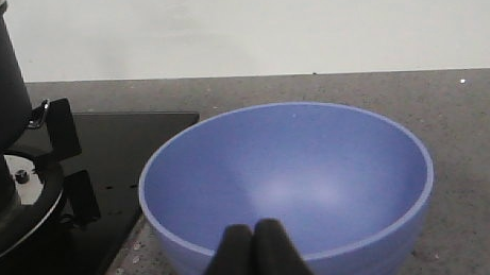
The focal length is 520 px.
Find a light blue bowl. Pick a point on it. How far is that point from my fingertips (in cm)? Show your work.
Where the fingertips would meet: pixel (259, 260), depth ~ 11.7 cm
Light blue bowl: pixel (342, 173), depth ~ 32.9 cm
Forward = object depth - fingertip depth = 32.9 - 11.7 = 21.2 cm
Right of the fingertips ~ 5.4 cm
Down from the fingertips ~ 0.2 cm
Distance = sqrt(forward**2 + right**2 + down**2) = sqrt(21.2**2 + 5.4**2 + 0.2**2) = 21.9 cm
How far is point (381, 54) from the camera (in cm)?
56.4
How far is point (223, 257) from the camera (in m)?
0.095
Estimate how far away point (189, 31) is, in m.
0.582
